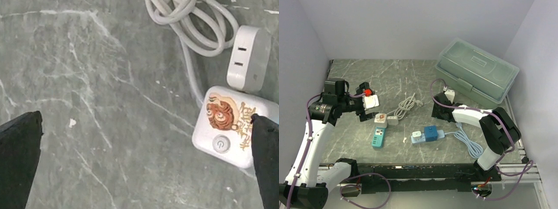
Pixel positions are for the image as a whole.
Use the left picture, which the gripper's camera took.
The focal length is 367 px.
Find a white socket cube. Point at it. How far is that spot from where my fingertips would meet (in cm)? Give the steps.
Where the fingertips would meet: at (145, 119), depth ≈ 14.9 cm
White socket cube: at (233, 126), depth ≈ 29.8 cm
Ahead = object depth - fingertip depth = 29.8 - 14.9 = 14.9 cm
Right of the fingertips ≈ 6.6 cm
Down from the fingertips ≈ 2.3 cm
Total distance = √(ahead² + right² + down²) = √(14.9² + 6.6² + 2.3²) = 16.5 cm
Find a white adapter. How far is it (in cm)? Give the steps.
Position in the image: (250, 57)
Edges: (242, 90), (256, 27)
Size in pixels = √((256 - 242)² + (90 - 27)²) = 65 px
Physical size ≈ 5.4 cm
Depth = focal length · physical size / size in pixels = 367 · 5.4 / 65 = 30.5 cm
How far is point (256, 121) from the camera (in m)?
0.14
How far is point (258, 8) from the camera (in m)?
0.39
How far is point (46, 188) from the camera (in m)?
0.50
